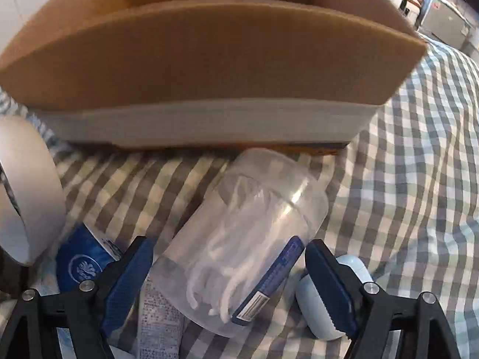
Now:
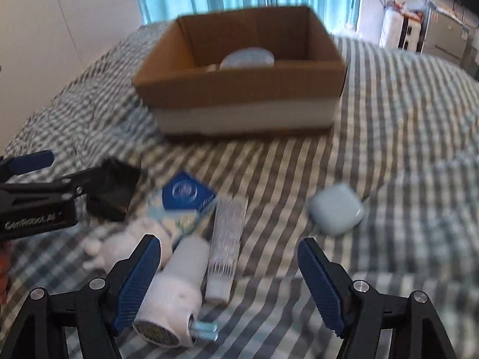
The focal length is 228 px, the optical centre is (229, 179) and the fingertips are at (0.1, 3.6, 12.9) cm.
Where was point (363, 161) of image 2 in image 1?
[388, 206]
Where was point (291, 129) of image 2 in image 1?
[282, 141]
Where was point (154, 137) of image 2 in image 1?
[56, 145]
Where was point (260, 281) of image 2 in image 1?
out of view
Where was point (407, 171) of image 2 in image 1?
[440, 229]
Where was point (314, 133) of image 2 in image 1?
[317, 150]
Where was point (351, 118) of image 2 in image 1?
[374, 124]
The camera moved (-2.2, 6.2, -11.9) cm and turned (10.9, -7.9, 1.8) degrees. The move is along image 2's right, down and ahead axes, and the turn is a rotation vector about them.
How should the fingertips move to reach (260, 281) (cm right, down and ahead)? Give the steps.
In image 1: out of view, so can't triangulate
Depth by eye ≈ 17.2 cm
Right of the camera ≈ 2.5 cm
Down from the camera ≈ 8.3 cm
Offset = (right, down, depth) − fingertips = (2.5, 8.3, 17.2) − (0.1, 3.6, 12.9) = (2.4, 4.7, 4.3) cm
Would closing now pinch that exact spot? no
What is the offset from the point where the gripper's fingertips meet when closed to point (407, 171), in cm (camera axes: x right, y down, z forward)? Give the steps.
In image 1: (440, 229)
Lens distortion: too large to triangulate
Depth by eye ≈ 20.5 cm
Right of the camera ≈ 20.6 cm
Down from the camera ≈ -1.0 cm
Offset = (right, down, depth) − fingertips = (20.6, -1.0, 20.5) − (0.1, 3.6, 12.9) = (20.5, -4.6, 7.6) cm
Would closing now pinch that exact spot? no
